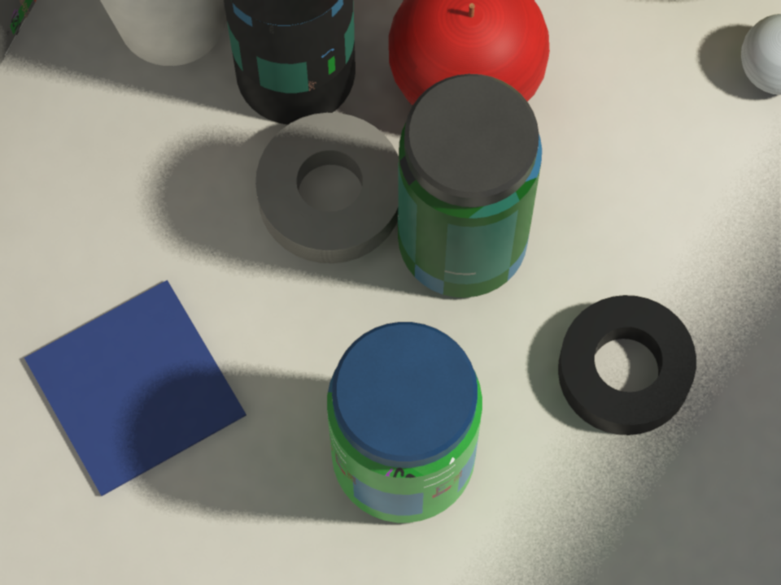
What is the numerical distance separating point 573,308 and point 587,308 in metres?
0.02

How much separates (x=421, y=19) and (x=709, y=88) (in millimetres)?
159

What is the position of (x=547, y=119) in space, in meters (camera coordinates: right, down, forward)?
(0.078, -0.086, 1.121)

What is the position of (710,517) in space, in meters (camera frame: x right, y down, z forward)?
(0.150, 0.106, 1.056)

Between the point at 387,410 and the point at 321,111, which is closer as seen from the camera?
the point at 387,410

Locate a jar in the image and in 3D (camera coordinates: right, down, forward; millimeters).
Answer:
(403, 422), at (6, 55, 955)

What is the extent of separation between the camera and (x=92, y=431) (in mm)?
1067

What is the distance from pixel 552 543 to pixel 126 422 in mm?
208

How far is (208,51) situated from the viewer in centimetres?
113.2

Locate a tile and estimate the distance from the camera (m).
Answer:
(134, 387), 1.073 m

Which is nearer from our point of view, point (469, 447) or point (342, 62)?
point (469, 447)

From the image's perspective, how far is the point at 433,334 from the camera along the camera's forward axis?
3.172 feet

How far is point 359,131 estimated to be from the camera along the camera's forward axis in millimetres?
1098

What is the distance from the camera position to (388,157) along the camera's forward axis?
1.09 metres

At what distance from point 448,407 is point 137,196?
23.3cm

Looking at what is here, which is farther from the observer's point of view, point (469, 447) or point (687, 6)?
point (687, 6)

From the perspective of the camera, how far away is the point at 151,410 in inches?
42.12

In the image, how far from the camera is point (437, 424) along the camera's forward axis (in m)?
0.95

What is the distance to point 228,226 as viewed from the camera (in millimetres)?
1103
